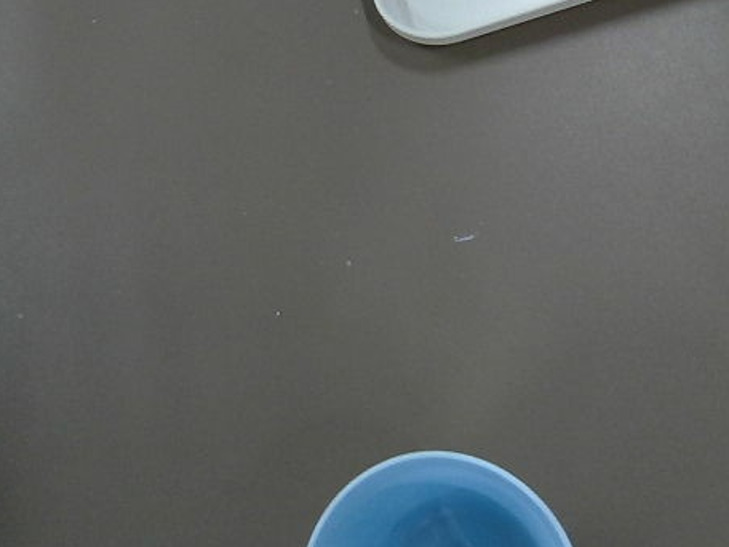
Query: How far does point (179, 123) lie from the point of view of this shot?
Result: 37.3 centimetres
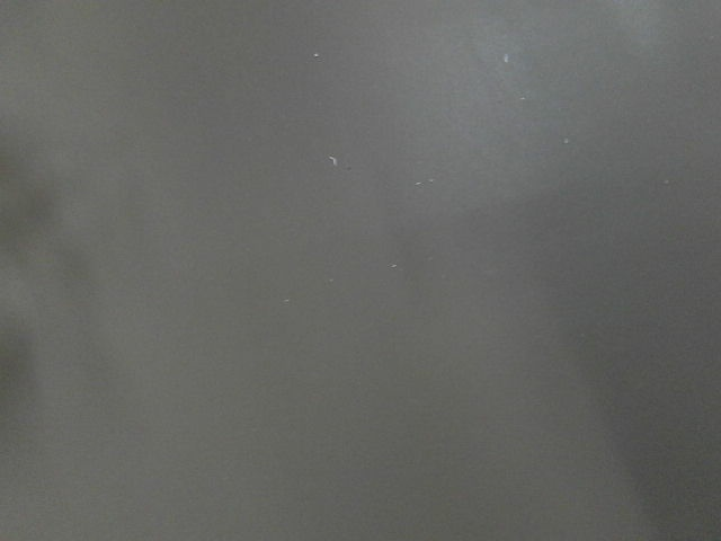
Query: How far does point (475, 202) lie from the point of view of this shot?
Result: 36.5 centimetres
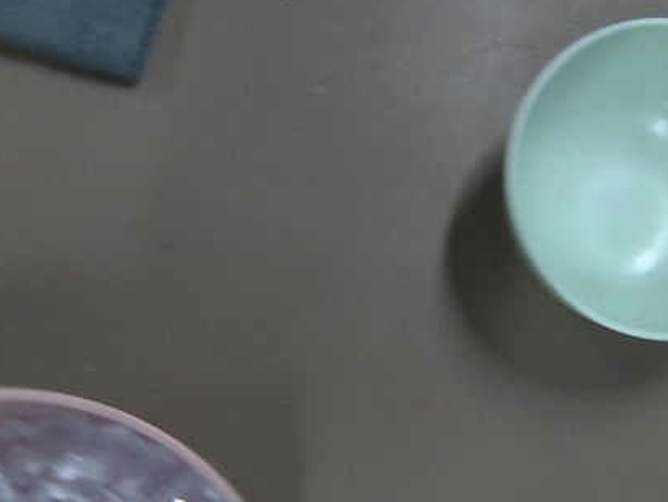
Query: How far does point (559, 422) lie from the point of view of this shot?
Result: 34.4 centimetres
